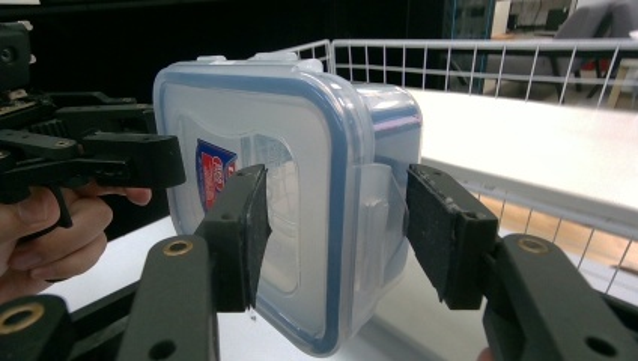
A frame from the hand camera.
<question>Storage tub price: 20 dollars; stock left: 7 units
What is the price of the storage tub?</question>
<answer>The storage tub costs 20 dollars.</answer>
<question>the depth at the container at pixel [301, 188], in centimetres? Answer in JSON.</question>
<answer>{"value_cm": 9.8}</answer>
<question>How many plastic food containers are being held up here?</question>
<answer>Just one</answer>
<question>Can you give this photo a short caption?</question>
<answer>Black grippers hold a clear plastic food container with a blue seal near a white wire rack.</answer>
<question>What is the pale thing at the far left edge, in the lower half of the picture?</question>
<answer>A person's hand</answer>
